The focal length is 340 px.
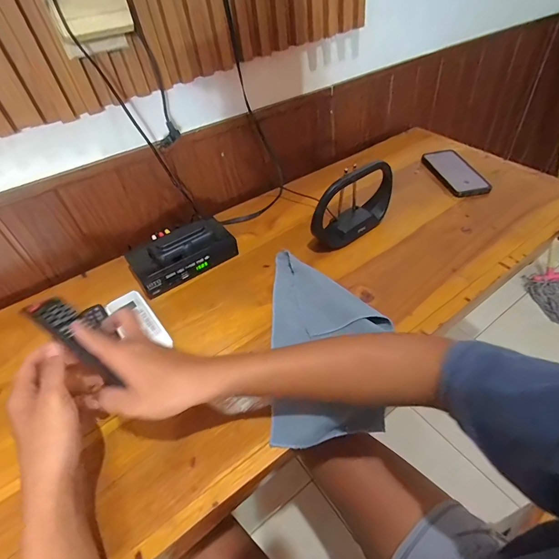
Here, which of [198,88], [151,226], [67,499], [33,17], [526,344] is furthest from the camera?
[526,344]

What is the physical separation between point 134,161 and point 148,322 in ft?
1.009

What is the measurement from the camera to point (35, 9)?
0.425m

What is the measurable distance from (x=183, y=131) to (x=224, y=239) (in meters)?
0.228

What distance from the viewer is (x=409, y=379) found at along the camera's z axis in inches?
12.27

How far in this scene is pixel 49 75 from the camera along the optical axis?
46.9 cm

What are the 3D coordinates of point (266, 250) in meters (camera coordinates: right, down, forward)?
(-0.024, -0.053, 0.610)

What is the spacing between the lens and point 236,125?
67.8 cm

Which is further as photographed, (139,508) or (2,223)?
(2,223)

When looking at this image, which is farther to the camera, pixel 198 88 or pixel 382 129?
pixel 382 129

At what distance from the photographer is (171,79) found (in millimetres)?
572

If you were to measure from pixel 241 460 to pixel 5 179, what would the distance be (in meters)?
0.533

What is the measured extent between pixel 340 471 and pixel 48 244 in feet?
2.079

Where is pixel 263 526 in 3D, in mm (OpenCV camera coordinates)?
(-43, 660, 899)

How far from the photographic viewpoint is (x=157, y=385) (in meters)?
0.323

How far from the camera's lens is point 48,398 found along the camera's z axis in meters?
0.310

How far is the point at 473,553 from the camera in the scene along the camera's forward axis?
0.439 meters

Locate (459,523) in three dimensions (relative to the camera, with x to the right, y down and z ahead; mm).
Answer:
(266, 361, 498)

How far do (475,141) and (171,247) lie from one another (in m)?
1.484

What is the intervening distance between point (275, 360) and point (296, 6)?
0.651m

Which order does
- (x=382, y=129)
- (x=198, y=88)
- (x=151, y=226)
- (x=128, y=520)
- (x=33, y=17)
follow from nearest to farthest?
(x=128, y=520) < (x=33, y=17) < (x=198, y=88) < (x=151, y=226) < (x=382, y=129)

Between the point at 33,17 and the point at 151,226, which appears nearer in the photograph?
the point at 33,17

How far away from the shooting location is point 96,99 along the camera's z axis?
0.517m
